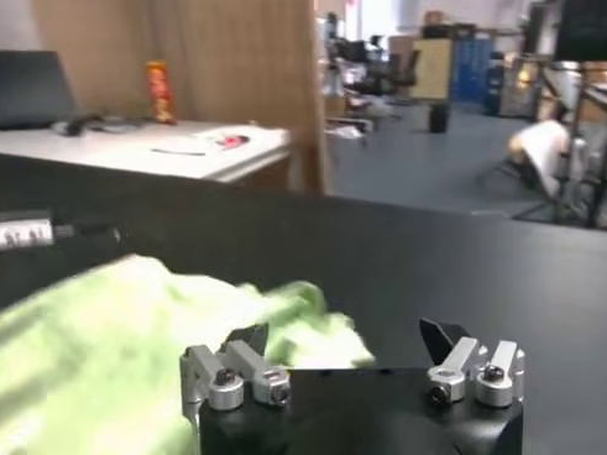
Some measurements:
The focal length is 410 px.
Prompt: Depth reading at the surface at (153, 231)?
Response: 60 cm

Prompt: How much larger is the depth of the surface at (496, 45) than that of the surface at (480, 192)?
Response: 327 cm

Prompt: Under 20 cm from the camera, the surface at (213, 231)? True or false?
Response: False

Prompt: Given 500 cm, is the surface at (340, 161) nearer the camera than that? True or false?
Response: True

